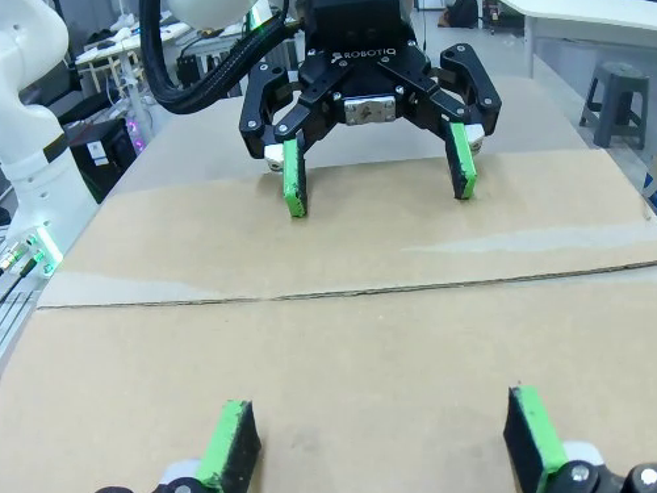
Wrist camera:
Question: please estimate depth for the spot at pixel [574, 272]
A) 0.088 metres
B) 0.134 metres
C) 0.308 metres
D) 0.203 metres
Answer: D

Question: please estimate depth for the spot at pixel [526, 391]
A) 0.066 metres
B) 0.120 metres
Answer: B

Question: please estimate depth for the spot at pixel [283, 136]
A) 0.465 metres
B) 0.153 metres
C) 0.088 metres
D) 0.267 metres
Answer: D

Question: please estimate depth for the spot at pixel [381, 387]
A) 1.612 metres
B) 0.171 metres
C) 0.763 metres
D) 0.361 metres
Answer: B

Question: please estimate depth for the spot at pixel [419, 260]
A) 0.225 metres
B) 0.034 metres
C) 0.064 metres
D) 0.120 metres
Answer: A

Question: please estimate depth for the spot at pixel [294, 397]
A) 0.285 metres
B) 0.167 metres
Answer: B

